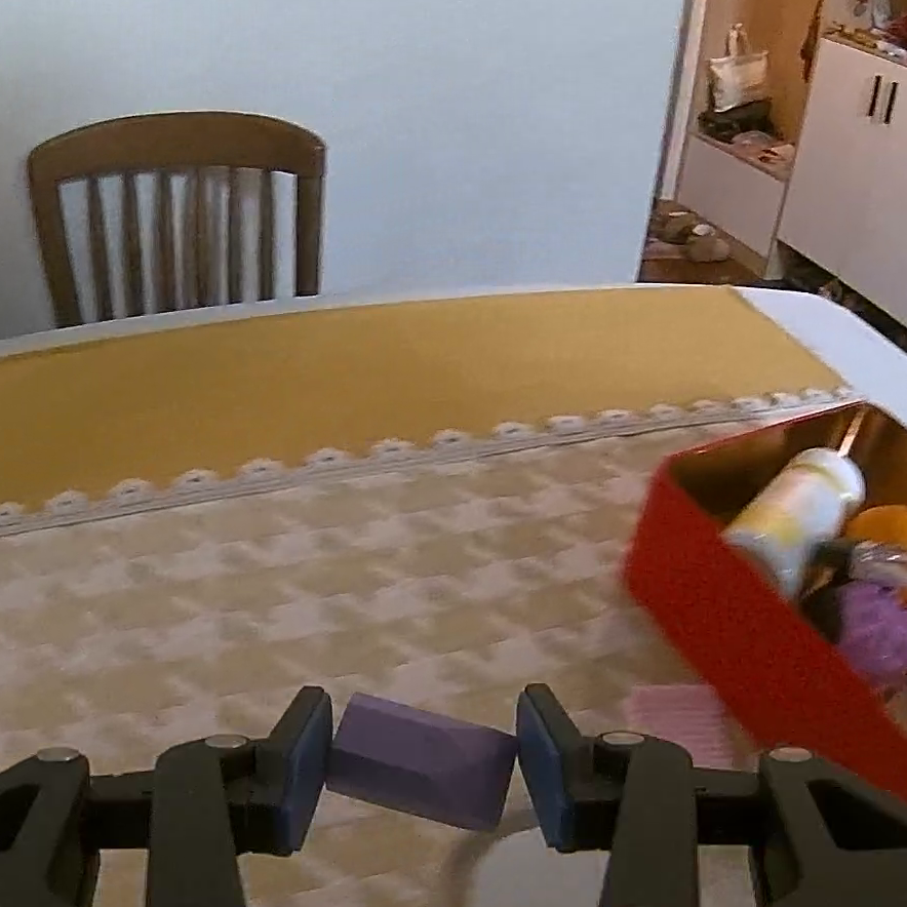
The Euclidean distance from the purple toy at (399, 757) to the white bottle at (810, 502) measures 10.6 in.
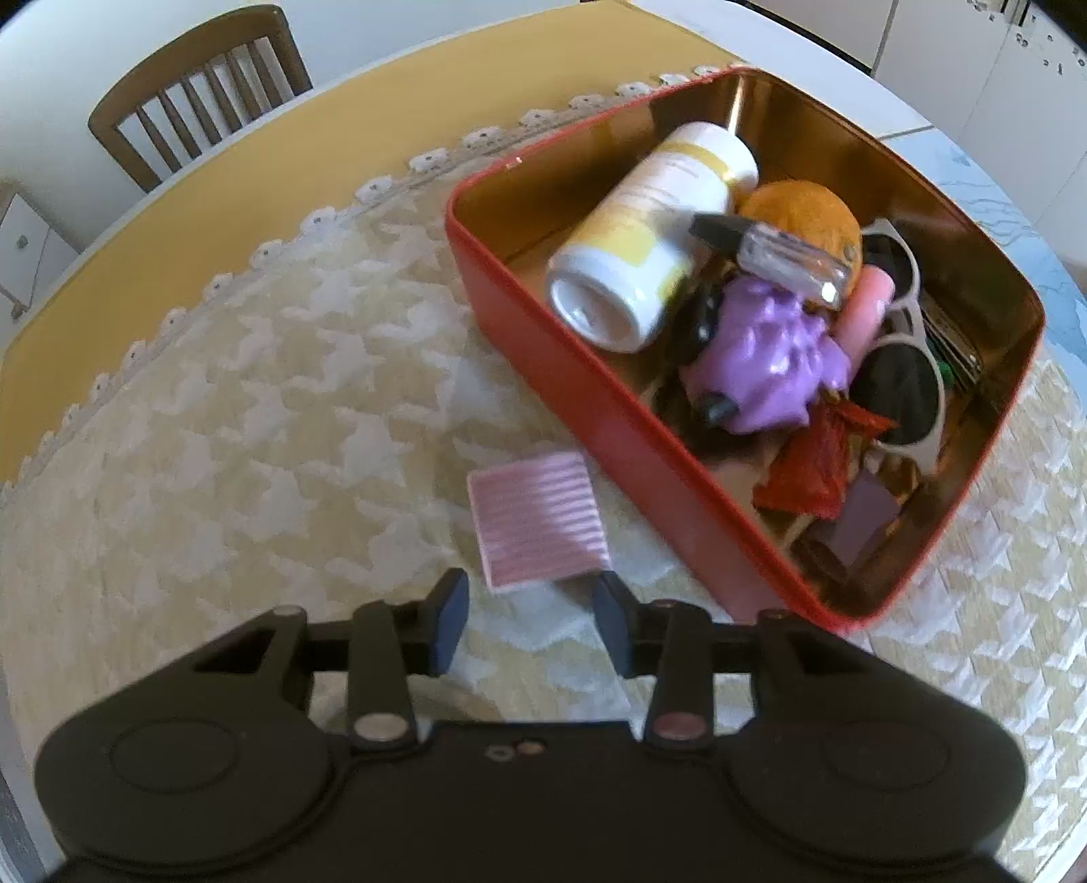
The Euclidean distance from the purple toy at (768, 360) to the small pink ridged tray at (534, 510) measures 3.6 in.
